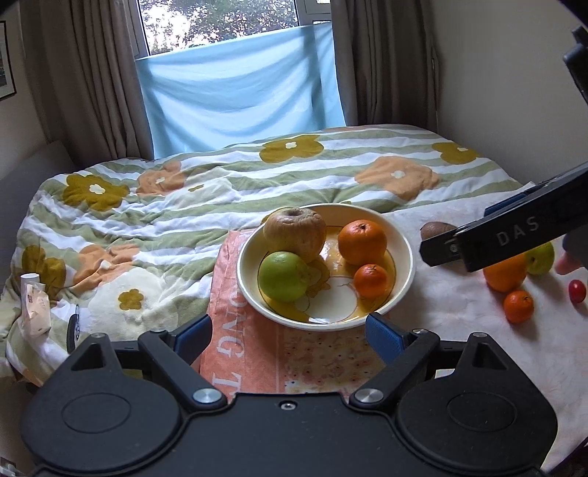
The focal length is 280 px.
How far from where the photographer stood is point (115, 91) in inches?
40.23

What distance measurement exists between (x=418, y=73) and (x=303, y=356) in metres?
1.585

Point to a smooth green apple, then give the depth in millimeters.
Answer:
[282, 276], 265 millimeters

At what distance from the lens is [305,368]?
0.237 meters

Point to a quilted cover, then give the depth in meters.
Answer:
(205, 206), 0.871 meters

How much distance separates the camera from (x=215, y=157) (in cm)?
108.2

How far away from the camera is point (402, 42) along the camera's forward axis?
40.82 inches

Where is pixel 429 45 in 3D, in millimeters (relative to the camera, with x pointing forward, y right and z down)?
(987, 752, -1121)

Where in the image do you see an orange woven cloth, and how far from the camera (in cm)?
(257, 359), 25.0 cm

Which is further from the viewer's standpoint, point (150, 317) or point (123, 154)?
point (123, 154)

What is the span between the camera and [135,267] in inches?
26.71

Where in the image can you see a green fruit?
(541, 256)

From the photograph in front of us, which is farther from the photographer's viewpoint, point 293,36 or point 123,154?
point 123,154

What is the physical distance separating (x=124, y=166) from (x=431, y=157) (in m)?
1.433

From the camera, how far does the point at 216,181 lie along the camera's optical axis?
952 mm

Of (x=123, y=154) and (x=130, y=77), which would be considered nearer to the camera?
(x=130, y=77)

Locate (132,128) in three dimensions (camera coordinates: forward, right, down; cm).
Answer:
(121.4, -85.8, -69.9)

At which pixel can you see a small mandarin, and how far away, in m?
(371,281), 0.263 m

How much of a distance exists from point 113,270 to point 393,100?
1537mm

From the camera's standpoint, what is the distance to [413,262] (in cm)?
26.8

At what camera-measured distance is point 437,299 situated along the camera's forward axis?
26.6cm

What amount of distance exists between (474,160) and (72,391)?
1.173 meters
